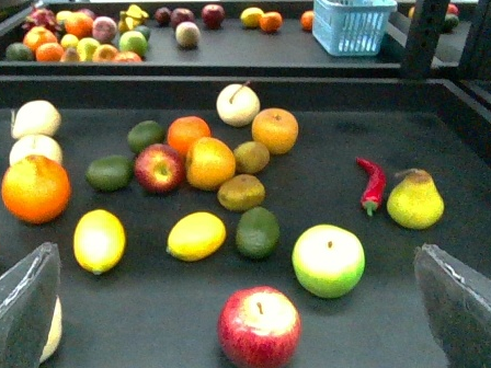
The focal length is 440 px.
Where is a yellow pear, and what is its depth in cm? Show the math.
Location: (414, 199)
Edges: (415, 169), (415, 229)
Apparent size = 229 - 169 = 60 px
Real size ≈ 9.5 cm
Distance = focal length * real size / apparent size = 440 * 9.5 / 60 = 69.7 cm
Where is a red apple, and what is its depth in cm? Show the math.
Location: (259, 328)
Edges: (221, 311), (295, 348)
Apparent size = sqrt((295 - 221)^2 + (348 - 311)^2) = 83 px
Real size ≈ 8.4 cm
Distance = focal length * real size / apparent size = 440 * 8.4 / 83 = 44.5 cm
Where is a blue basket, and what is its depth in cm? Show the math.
Location: (354, 13)
Edges: (313, 8), (396, 8)
Apparent size = 396 - 313 = 83 px
Real size ≈ 27.7 cm
Distance = focal length * real size / apparent size = 440 * 27.7 / 83 = 146.8 cm
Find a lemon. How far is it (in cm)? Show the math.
Location: (99, 239)
Edges: (99, 209), (99, 274)
Apparent size = 274 - 209 = 65 px
Real size ≈ 9.0 cm
Distance = focal length * real size / apparent size = 440 * 9.0 / 65 = 60.9 cm
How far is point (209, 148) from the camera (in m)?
0.735
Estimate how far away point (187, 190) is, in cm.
74.6
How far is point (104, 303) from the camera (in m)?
0.559
